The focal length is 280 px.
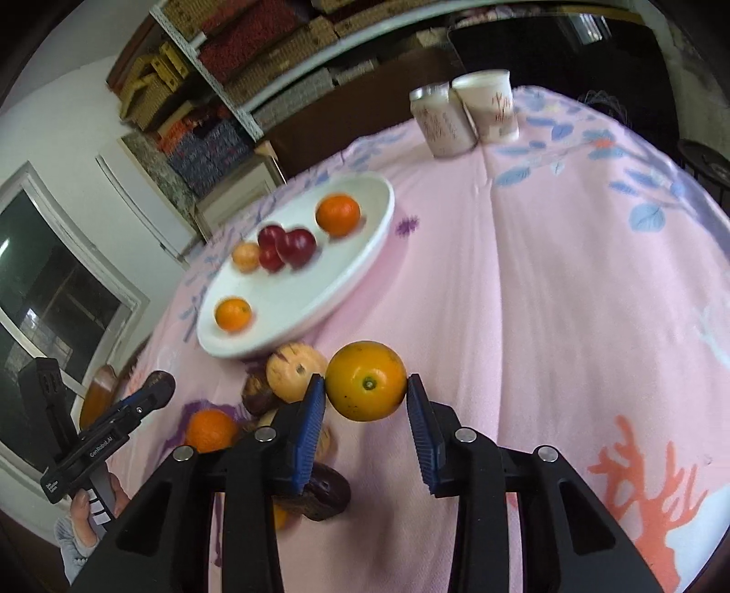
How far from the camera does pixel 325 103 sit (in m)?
0.878

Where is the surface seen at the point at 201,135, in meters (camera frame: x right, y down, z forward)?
(-0.890, -0.946, 1.099)

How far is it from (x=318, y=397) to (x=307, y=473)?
0.116 ft

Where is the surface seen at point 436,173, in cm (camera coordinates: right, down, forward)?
(8.0, -15.8, 28.8)

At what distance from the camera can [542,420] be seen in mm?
102

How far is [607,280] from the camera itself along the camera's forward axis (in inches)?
4.46

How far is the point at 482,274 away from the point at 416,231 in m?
0.088

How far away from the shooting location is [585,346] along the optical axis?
10.7cm

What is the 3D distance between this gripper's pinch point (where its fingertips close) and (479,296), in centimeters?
8.9

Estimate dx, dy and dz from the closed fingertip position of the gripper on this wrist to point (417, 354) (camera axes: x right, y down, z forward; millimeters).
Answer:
(29, -11, 34)

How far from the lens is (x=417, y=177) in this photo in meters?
0.305

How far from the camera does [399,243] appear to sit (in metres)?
0.240

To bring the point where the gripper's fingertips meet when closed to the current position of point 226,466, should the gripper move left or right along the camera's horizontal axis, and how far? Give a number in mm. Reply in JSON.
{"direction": "left", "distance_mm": 42}

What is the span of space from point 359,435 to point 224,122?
4.889ft

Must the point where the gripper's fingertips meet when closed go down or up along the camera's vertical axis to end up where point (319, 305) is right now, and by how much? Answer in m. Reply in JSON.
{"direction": "up", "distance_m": 0.040}

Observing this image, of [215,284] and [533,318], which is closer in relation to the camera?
[533,318]

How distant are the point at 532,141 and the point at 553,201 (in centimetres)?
13.0

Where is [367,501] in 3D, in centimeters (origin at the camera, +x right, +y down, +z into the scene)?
(0.0, 9.8, 12.1)

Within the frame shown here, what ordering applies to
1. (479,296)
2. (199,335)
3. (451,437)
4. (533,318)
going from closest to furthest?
(451,437), (533,318), (479,296), (199,335)

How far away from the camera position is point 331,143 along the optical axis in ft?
3.275

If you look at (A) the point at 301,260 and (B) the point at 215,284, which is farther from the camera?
(B) the point at 215,284

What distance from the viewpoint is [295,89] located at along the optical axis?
0.874 metres

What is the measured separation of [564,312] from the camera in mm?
123

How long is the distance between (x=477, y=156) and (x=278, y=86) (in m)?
1.055

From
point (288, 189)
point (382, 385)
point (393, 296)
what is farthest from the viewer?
point (288, 189)

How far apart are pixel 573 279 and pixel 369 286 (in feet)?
0.490

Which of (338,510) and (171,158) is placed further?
(171,158)
